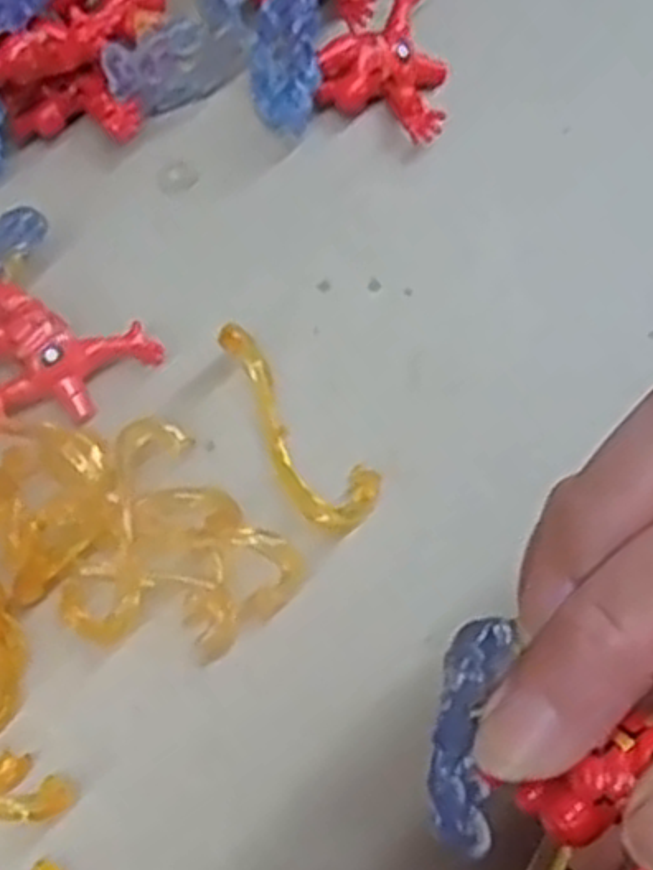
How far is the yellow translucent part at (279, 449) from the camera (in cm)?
28.5
